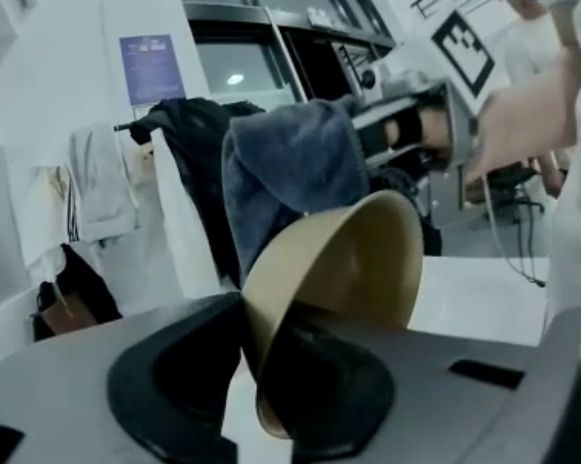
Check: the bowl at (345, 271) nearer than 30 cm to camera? yep
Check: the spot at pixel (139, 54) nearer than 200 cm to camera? yep
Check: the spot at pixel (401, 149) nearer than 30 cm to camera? yep
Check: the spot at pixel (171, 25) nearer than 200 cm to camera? yep
